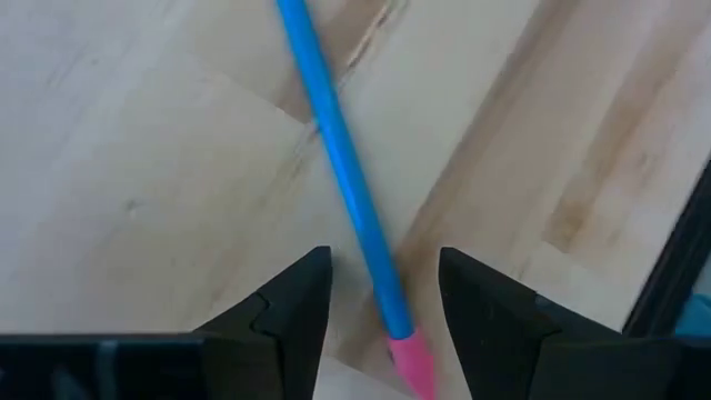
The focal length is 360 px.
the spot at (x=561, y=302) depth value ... 12.6 cm
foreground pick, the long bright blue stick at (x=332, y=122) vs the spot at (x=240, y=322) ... The spot at (x=240, y=322)
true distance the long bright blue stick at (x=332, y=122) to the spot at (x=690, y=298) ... 15.1 cm
